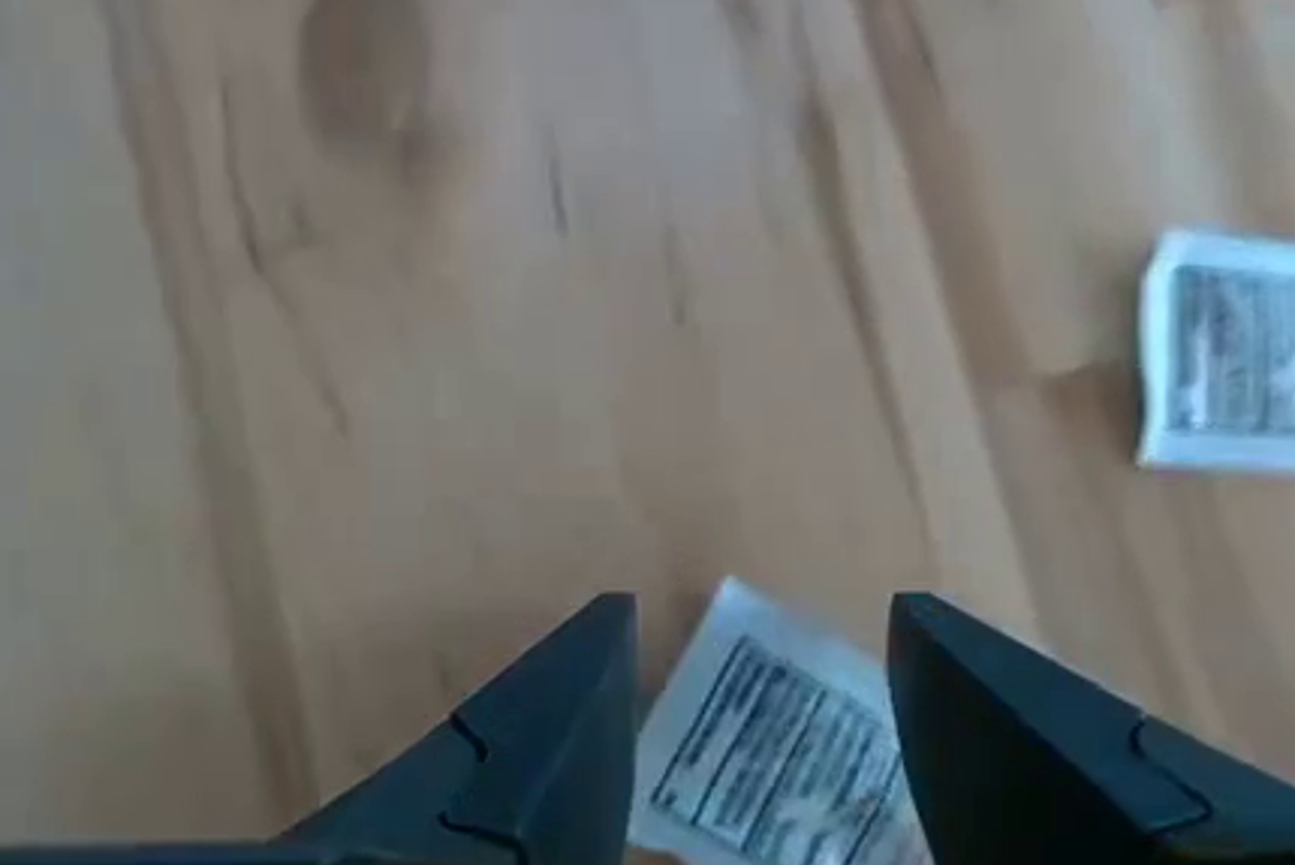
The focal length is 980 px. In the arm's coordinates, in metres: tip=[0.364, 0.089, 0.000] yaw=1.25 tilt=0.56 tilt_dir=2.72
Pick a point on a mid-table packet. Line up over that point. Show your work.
Mid-table packet: pixel (793, 779)
Spot straight below the gripper: (761, 632)
Error right in the picture ≈ 0.004 m
Error up in the picture ≈ -0.018 m
Picture right, in the arm's axes = (cos(yaw), sin(yaw)) = (cos(1.25), sin(1.25)) = (0.315, 0.949)
Picture up, in the arm's axes = (-sin(yaw), cos(yaw)) = (-0.949, 0.315)
Move = error right · picture right + error up · picture up = 0.004 · (0.315, 0.949) + (-0.018) · (-0.949, 0.315) = (0.018, -0.002) m
Goal = tip + move = (0.364, 0.089) + (0.018, -0.002) = (0.382, 0.087) m
Distance to move = √(0.018² + (-0.002)²) = 0.018 m
Lined up before moving (within 0.02 m)? 0.018 < 0.02, so yes
